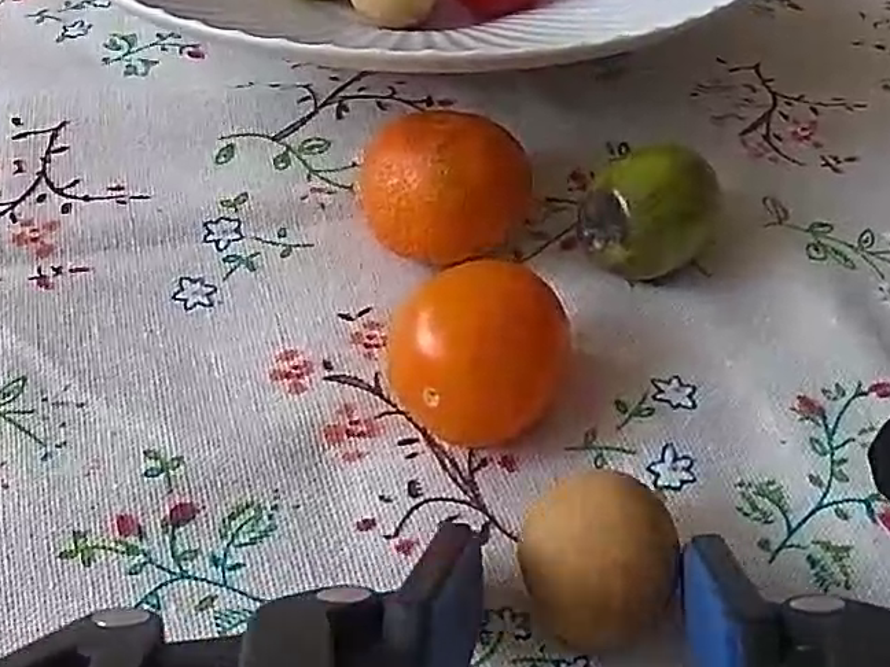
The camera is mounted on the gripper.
Q: The small brown round fruit seen at (599, 541) lands on which side, left or right, if the image is flipped side-to-side?
A: left
Q: Using top-left origin pixel coordinates, which of the orange tomato-like fruit seen at (477, 354) or the small brown round fruit seen at (599, 541) has the minimum vertical coordinate?
A: the orange tomato-like fruit
